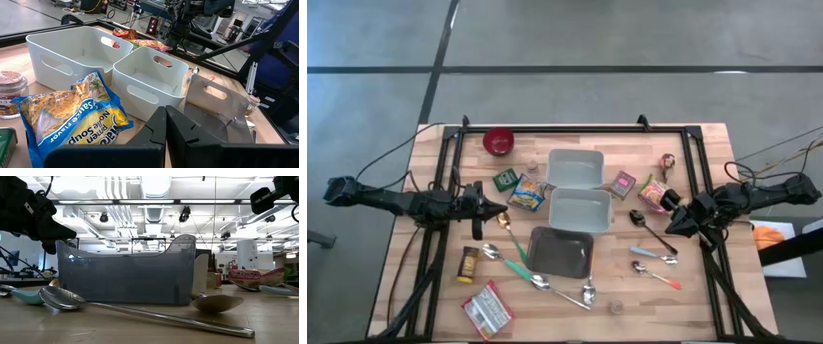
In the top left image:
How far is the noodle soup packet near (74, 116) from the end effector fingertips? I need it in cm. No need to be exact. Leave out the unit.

12

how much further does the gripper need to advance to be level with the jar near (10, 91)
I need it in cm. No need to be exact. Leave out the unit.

8

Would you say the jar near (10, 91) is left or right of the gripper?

left

